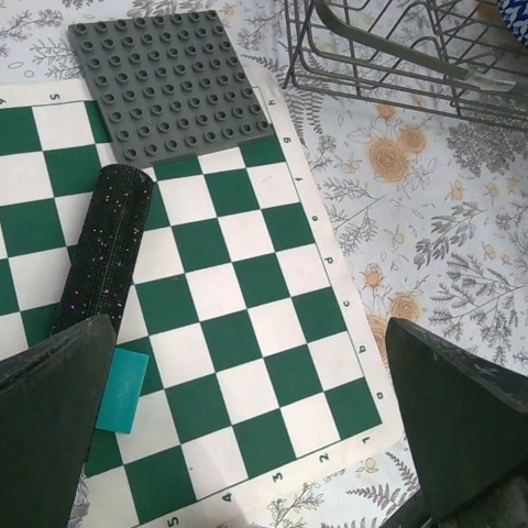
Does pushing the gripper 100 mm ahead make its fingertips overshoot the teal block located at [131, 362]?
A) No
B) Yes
B

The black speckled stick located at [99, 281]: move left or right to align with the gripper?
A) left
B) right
B

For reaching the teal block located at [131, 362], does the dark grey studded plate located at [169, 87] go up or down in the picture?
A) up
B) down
B

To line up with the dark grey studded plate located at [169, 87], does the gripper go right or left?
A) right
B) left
B

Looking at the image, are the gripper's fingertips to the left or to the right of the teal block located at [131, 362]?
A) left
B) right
B

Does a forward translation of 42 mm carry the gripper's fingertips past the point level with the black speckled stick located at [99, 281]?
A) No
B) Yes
A

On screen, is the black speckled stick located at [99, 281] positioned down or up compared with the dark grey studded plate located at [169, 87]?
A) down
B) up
A

